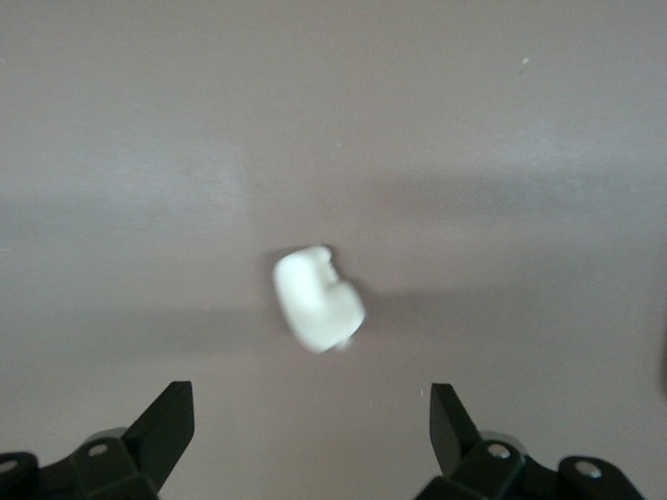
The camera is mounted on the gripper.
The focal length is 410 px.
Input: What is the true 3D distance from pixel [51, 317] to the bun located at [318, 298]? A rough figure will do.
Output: Estimated: 19 cm.
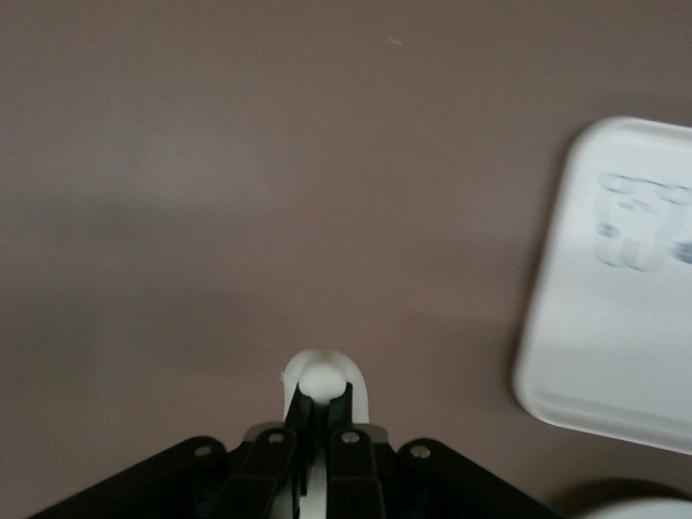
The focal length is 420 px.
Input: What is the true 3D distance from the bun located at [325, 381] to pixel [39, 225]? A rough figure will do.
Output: Estimated: 30 cm.
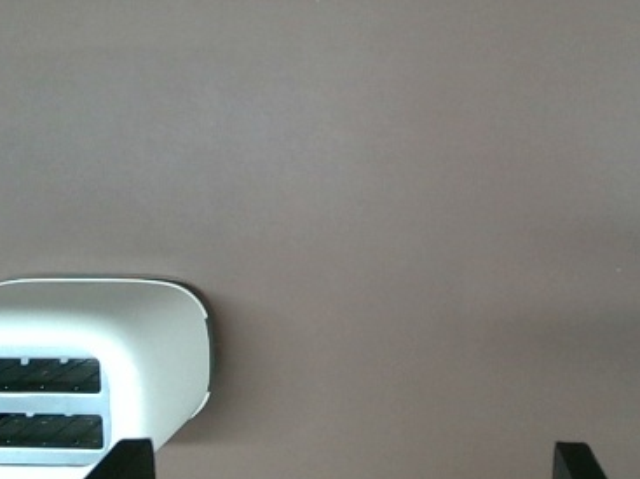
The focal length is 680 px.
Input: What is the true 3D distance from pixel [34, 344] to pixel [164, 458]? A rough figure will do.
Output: Estimated: 23 cm.
